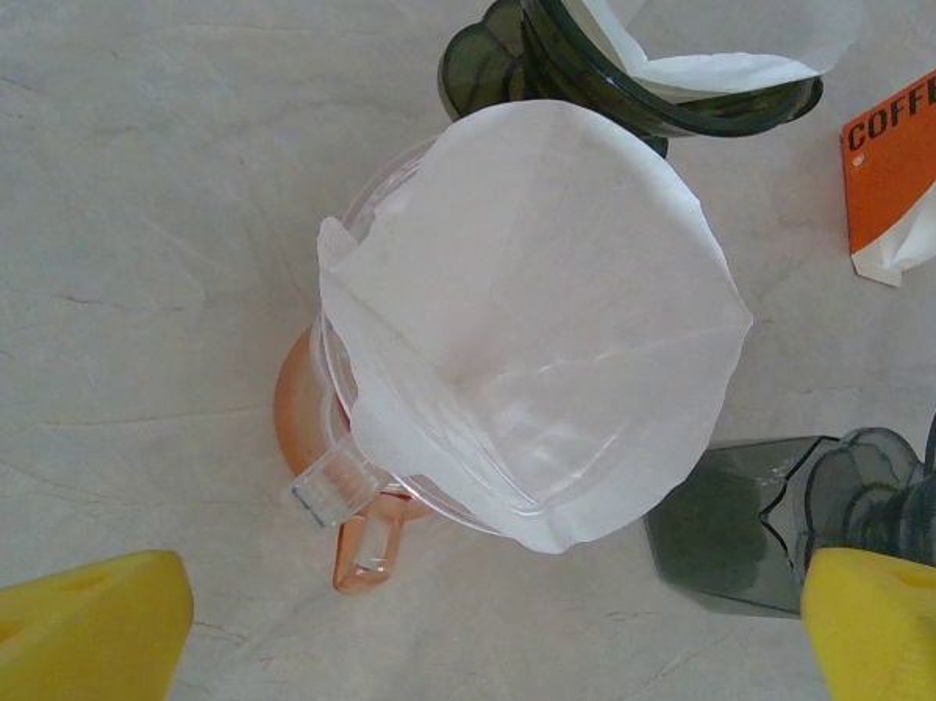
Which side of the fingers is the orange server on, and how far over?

0.087 metres left

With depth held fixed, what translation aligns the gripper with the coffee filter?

0.012 metres right, 0.004 metres up

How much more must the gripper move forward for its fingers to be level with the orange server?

About 0.166 metres

